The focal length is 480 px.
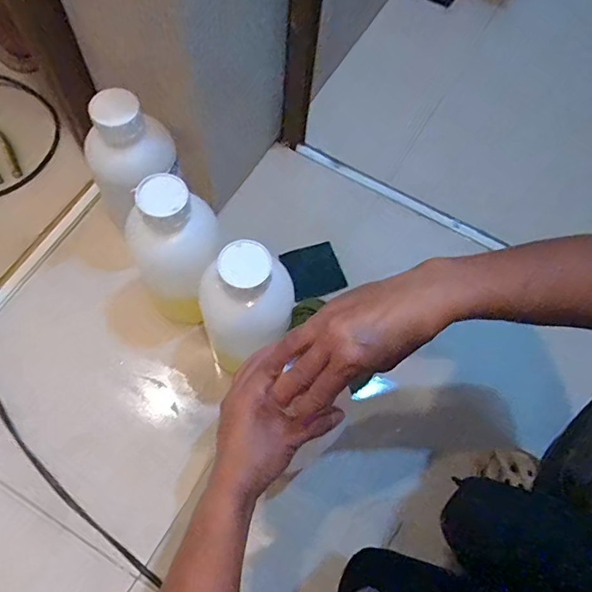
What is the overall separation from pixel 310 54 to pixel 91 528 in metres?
0.646

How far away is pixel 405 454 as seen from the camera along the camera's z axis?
1.860 feet

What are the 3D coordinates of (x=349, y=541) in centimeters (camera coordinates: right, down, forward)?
(5.9, 27.4, 53.6)

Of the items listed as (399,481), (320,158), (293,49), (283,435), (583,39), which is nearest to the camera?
(283,435)

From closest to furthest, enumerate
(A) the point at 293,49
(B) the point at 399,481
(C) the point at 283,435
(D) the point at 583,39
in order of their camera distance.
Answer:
(C) the point at 283,435 < (D) the point at 583,39 < (B) the point at 399,481 < (A) the point at 293,49

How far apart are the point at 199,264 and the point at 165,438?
0.236 meters

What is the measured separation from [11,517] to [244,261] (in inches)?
15.65

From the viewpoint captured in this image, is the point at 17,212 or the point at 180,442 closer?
the point at 180,442

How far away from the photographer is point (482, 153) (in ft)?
2.601

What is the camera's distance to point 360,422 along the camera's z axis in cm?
57.9

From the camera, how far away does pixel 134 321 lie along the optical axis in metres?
0.615

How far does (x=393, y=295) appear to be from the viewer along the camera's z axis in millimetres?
346

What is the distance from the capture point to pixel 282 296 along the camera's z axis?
18.68 inches

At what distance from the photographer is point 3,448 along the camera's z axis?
55.7 cm

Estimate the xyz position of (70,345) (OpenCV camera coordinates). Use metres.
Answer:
(-0.282, 0.062, 0.599)

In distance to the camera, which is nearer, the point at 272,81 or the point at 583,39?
the point at 583,39

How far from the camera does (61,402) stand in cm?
58.7

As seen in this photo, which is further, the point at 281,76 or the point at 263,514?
the point at 281,76

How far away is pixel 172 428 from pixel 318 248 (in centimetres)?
30.8

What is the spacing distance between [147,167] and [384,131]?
0.490 metres

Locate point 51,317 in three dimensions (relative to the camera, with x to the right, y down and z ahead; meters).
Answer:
(-0.307, 0.028, 0.600)

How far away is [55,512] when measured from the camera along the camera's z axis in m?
0.533

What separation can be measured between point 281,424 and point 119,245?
14.28 inches
